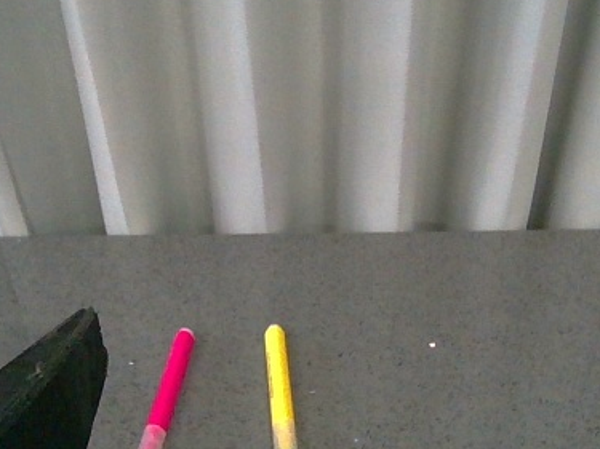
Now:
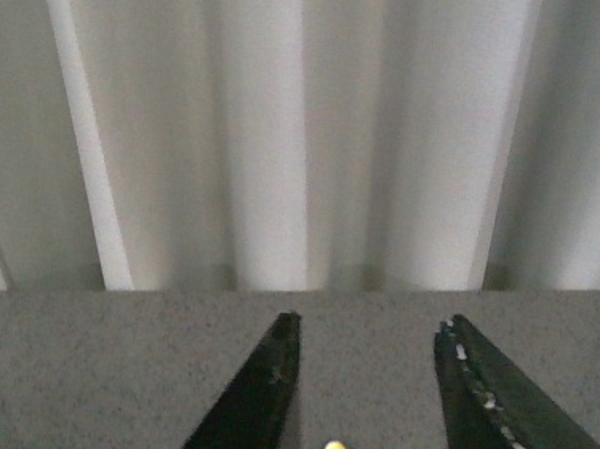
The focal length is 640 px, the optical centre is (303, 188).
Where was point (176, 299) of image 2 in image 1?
[163, 240]
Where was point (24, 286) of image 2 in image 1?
[42, 231]
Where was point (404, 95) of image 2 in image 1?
[338, 71]
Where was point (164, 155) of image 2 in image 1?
[150, 122]
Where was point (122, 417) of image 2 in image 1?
[115, 315]
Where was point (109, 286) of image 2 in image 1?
[110, 232]
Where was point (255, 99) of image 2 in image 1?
[217, 74]
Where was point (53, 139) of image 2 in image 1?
[65, 113]
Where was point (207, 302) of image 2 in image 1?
[187, 242]
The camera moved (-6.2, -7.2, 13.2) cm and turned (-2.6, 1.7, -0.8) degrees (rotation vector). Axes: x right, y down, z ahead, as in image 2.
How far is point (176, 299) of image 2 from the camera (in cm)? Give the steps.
In image 1: (163, 240)
Lens distortion: small
Corrected for the turn = (163, 240) rotated by (2.6, -1.7, 0.8) degrees = (143, 209)
Disparity in y = 209 - 299 = -90 px
Pixels from centre = 209 - 188 = 21 px
Depth = (focal length · move down - pixels from centre · move ahead) / disparity = (640 · (-7.2) - 21 · 13.2) / (-90) = (-4608 - 277.2) / (-90) = -4885.2 / (-90) = 54.3 cm
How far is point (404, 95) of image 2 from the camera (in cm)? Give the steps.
In image 1: (338, 71)
Lens distortion: small
Corrected for the turn = (338, 71) rotated by (2.6, -1.7, 0.8) degrees = (321, 41)
Disparity in x = 321 - 404 = -83 px
Pixels from centre = 321 - 303 = 18 px
Depth = (focal length · move right - pixels from centre · move ahead) / disparity = (640 · (-6.2) - 18 · 13.2) / (-83) = (-3968 - 237.6) / (-83) = -4205.6 / (-83) = 50.7 cm
